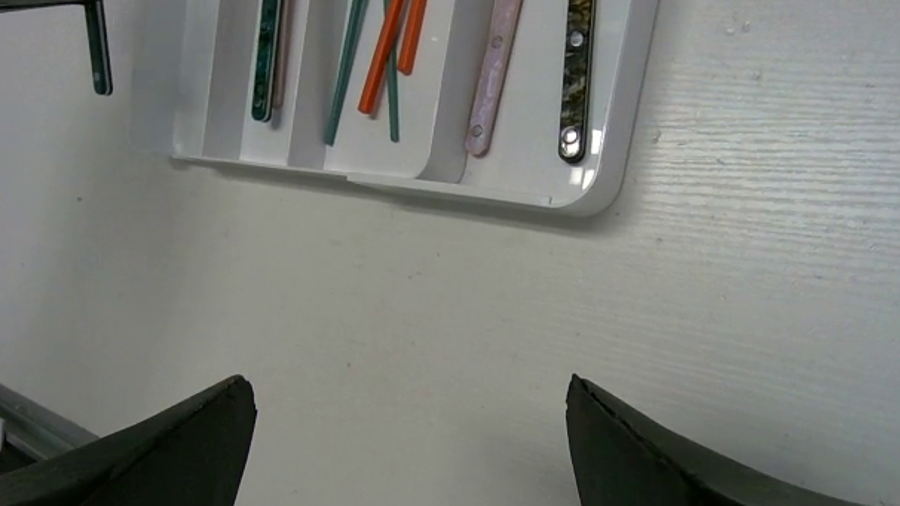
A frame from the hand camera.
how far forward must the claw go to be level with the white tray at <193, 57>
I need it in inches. About 13.5 inches along the axis.
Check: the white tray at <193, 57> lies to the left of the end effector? yes
